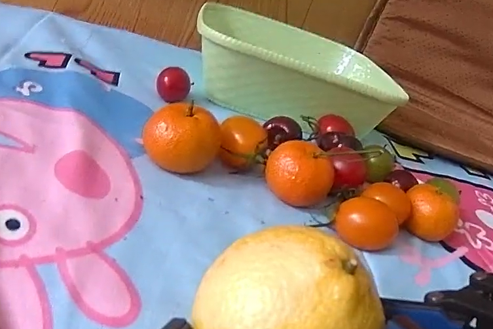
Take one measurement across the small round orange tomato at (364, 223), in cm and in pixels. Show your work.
Real size: about 3.6 cm
Edge pixels: (336, 210), (395, 237)
Size in pixels = sqrt((395 - 336)^2 + (237 - 210)^2) = 65 px
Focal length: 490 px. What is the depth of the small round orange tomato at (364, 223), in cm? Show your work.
Distance = focal length * real size / size in pixels = 490 * 3.6 / 65 = 27.1 cm
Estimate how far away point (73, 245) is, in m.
0.187
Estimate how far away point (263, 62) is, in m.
0.331
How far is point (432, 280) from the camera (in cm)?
26.9
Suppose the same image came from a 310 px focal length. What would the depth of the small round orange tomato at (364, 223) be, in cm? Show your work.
Distance = focal length * real size / size in pixels = 310 * 3.6 / 65 = 17.2 cm
